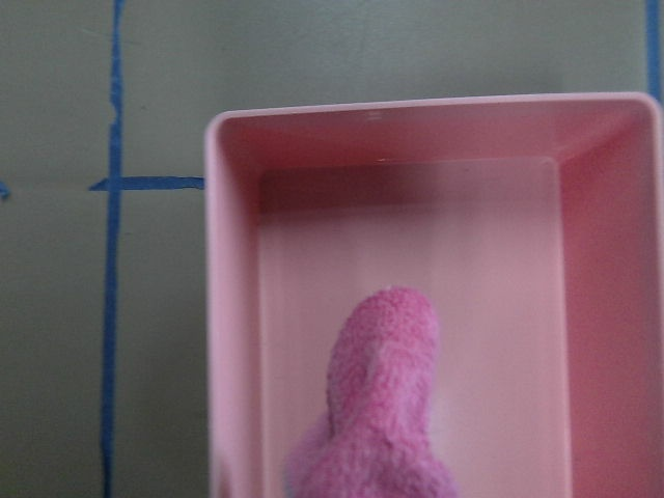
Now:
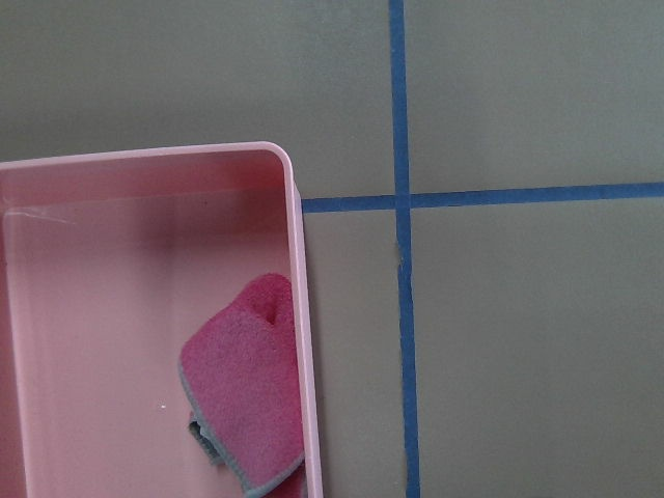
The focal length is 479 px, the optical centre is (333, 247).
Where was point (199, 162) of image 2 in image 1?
[544, 117]
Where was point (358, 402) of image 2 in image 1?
hidden
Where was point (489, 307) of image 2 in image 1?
out of view
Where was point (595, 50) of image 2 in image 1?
out of view
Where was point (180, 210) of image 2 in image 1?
[441, 177]
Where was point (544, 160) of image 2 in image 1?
out of view
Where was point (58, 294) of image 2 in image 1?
[314, 256]
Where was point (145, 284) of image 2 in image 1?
[404, 249]
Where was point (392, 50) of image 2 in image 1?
[647, 36]
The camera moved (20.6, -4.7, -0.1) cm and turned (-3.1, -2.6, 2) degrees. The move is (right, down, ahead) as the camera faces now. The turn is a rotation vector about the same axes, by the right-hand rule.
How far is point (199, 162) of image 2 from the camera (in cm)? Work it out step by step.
In image 1: (544, 117)
Lens distortion: small
Without the rotation = (544, 117) rotated by (3.1, 2.6, -2) degrees = (569, 78)
Disparity in x = 569 - 199 = 370 px
Pixels from centre = 569 - 333 = 236 px
Depth = (focal length · move right - pixels from centre · move ahead) / disparity = (479 · 20.6 - 236 · (-0.1)) / 370 = (9867.4 - (-23.6)) / 370 = 9891 / 370 = 26.7 cm
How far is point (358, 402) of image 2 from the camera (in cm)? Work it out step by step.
In image 1: hidden, so can't triangulate
Depth ≈ 34.9 cm
